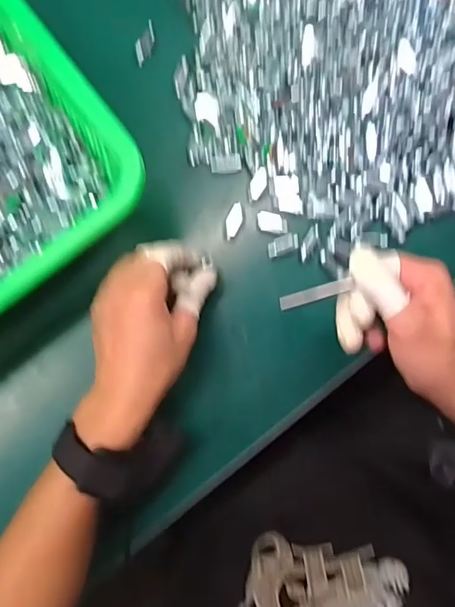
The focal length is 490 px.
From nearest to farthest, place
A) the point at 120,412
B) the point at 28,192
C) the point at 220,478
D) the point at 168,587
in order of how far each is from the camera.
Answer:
1. the point at 120,412
2. the point at 28,192
3. the point at 220,478
4. the point at 168,587

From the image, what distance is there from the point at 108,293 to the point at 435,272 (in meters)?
0.232

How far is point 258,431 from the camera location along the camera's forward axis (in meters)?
0.435

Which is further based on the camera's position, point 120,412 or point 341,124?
point 341,124

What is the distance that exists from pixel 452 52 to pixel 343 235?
0.177 metres

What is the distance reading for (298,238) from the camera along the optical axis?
0.427 metres

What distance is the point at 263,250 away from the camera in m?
0.433

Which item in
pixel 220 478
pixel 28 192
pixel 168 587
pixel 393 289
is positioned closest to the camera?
pixel 393 289

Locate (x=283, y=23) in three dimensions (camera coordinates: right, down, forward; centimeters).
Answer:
(4.6, -23.3, 40.2)

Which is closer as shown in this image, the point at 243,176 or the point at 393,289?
the point at 393,289

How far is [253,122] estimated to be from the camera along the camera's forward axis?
41.9 centimetres

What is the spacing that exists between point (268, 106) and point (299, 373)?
0.229 meters

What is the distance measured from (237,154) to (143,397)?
0.732ft

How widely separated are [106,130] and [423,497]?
50.9cm

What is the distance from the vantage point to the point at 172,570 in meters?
0.556

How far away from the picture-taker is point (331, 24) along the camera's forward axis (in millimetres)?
395

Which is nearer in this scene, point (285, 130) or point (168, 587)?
point (285, 130)

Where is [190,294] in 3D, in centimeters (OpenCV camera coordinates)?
(-3.0, -0.7, 39.1)

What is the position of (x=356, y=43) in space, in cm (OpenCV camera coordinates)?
(10.6, -21.3, 39.6)

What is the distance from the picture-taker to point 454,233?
1.405 ft

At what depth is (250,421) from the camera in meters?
0.438

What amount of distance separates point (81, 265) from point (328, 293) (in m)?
0.252

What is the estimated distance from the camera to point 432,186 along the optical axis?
421 mm
